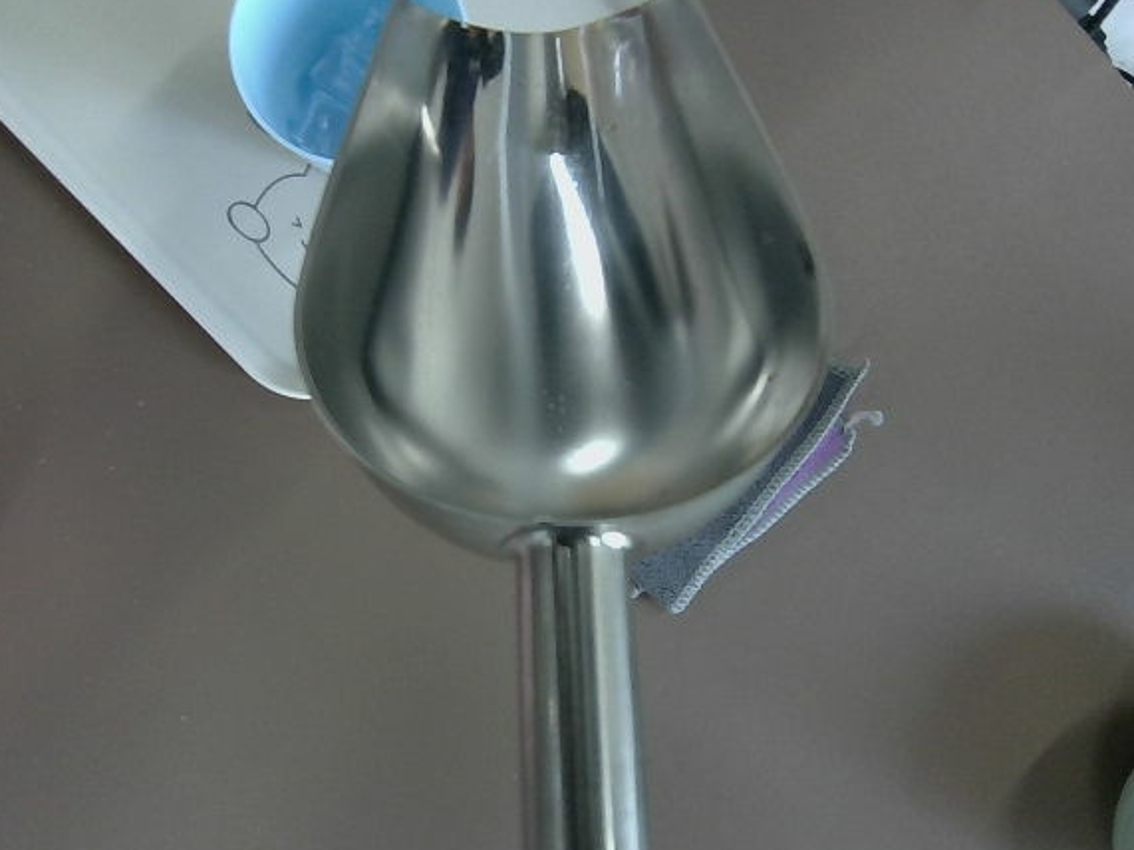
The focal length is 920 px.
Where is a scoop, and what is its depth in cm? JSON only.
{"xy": [561, 296], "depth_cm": 12.8}
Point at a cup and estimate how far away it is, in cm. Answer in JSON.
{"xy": [332, 48], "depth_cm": 32.0}
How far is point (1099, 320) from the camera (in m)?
0.396
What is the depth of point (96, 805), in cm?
38.4
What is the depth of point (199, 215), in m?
0.371
